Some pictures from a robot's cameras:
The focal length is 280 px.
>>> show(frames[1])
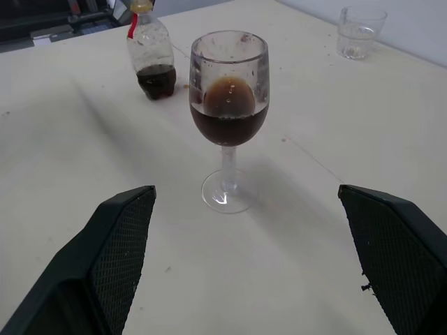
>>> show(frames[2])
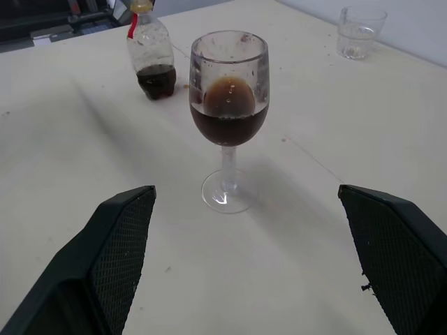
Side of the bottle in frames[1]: left.
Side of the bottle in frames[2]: left.
